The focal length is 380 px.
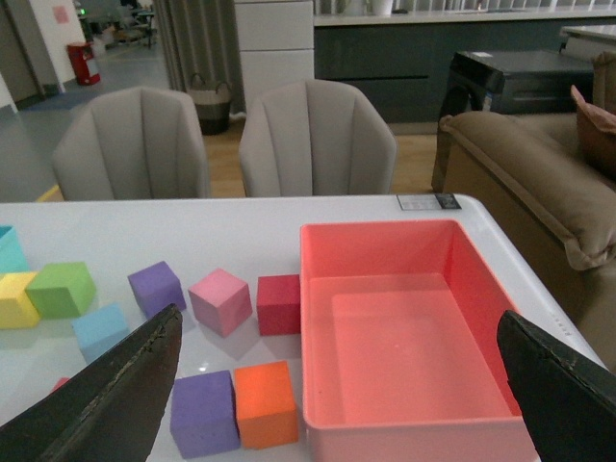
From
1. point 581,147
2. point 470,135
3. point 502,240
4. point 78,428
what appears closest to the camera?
point 78,428

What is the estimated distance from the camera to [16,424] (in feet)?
0.199

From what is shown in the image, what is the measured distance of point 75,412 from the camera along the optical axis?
0.063m

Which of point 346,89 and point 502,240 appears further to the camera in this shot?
point 346,89

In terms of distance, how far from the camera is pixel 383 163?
3.512 feet

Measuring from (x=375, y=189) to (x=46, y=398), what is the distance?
1.080 m

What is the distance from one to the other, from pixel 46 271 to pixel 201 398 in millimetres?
363

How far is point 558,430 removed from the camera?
79 millimetres

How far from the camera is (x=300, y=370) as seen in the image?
0.501m

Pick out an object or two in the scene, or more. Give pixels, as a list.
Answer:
- red bin (415, 228)

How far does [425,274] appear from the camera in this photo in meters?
0.651

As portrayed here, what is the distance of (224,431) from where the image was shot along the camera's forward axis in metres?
0.388

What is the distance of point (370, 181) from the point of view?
3.644 ft

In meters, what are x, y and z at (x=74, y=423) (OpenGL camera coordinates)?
(-0.038, -0.031, -0.061)

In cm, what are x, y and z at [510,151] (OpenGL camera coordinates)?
(68.1, 28.3, -128.2)

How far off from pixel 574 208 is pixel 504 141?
442mm

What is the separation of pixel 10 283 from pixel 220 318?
0.327 meters

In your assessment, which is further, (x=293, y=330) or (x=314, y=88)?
(x=314, y=88)
